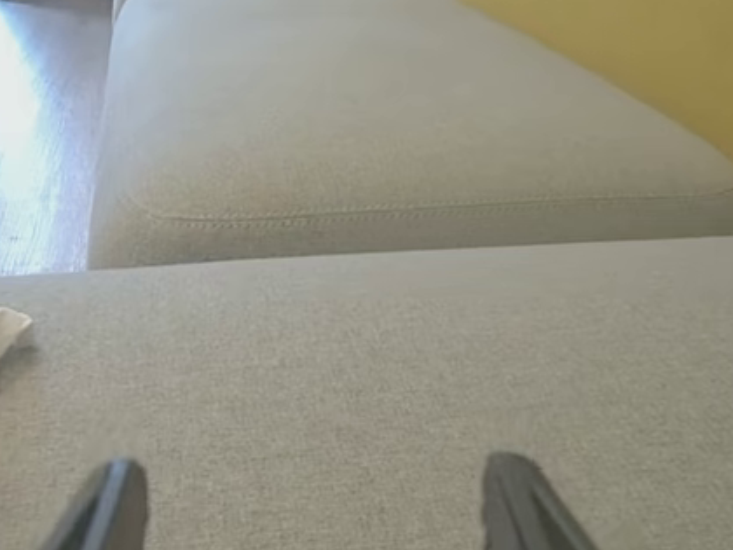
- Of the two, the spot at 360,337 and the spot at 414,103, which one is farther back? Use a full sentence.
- Of the two, the spot at 360,337 and the spot at 414,103, the farther is the spot at 414,103.
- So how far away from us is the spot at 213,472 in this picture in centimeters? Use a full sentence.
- The photo places the spot at 213,472 at a depth of 30 centimetres.
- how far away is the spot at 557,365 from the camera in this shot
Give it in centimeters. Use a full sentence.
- The z-distance from the camera to the spot at 557,365 is 37 centimetres.
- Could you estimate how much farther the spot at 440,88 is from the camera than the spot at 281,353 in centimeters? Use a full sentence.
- The spot at 440,88 is farther from the camera than the spot at 281,353 by 51 centimetres.
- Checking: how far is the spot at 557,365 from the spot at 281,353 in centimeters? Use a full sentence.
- The distance separating the spot at 557,365 and the spot at 281,353 is roughly 12 centimetres.
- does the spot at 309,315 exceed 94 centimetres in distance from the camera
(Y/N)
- N
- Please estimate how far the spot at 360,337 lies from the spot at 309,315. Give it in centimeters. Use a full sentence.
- The straight-line distance between the spot at 360,337 and the spot at 309,315 is 4 centimetres.
